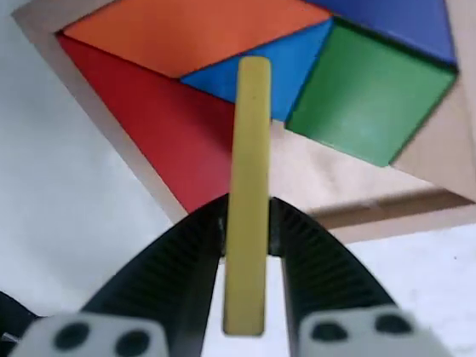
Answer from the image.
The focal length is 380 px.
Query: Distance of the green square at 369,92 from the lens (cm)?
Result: 11.5 cm
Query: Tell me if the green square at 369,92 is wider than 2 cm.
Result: yes
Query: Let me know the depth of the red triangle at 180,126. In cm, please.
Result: 13.6 cm
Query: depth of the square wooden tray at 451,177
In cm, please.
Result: 13.0 cm
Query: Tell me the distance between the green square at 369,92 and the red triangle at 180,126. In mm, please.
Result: 65 mm
